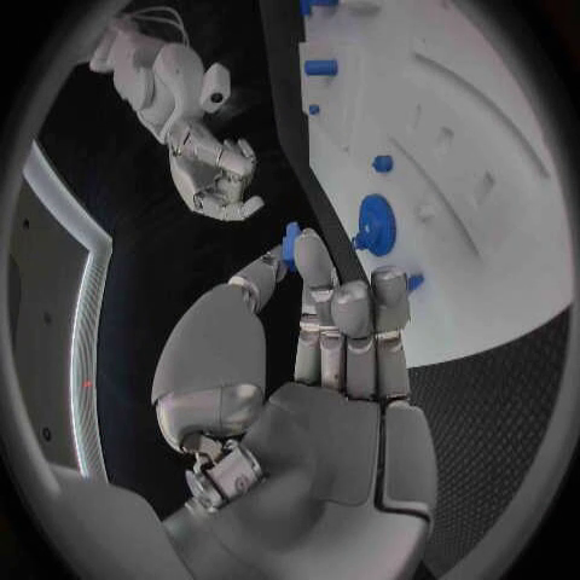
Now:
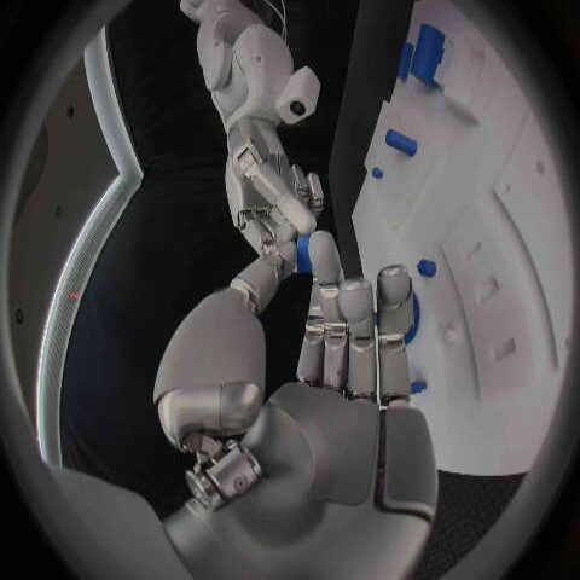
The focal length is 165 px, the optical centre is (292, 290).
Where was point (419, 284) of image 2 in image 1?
[382, 184]
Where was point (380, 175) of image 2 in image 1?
[317, 110]
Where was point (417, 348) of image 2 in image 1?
[401, 247]
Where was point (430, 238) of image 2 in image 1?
[377, 135]
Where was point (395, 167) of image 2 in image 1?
[326, 93]
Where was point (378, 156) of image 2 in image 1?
[310, 93]
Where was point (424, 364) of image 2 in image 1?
[414, 257]
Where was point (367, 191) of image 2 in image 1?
[313, 132]
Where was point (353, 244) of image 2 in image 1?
[319, 189]
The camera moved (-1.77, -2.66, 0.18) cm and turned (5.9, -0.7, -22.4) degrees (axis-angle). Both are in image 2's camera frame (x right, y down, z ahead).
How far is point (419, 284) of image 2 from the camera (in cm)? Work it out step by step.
Match in image 1: (382, 184)
Lens distortion: too large to triangulate
Depth ≈ 15.2 cm
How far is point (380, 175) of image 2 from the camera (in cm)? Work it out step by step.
Match in image 1: (317, 110)
Lens distortion: too large to triangulate
Depth ≈ 20.2 cm
